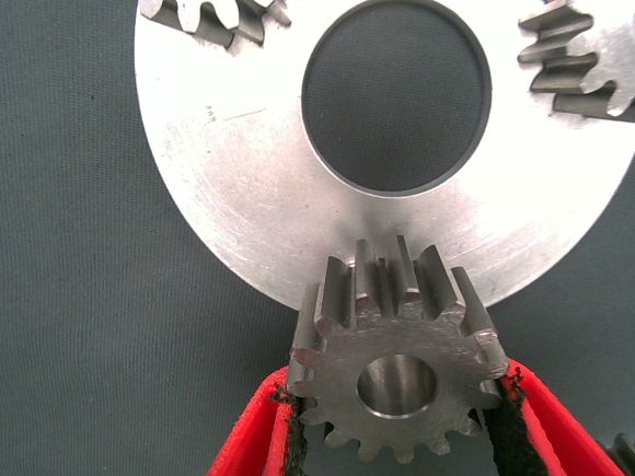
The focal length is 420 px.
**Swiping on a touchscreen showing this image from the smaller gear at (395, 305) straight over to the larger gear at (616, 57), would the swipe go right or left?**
Right.

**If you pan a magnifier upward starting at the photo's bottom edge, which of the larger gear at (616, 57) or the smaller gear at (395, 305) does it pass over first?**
The smaller gear.

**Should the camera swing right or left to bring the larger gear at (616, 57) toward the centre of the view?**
Right.

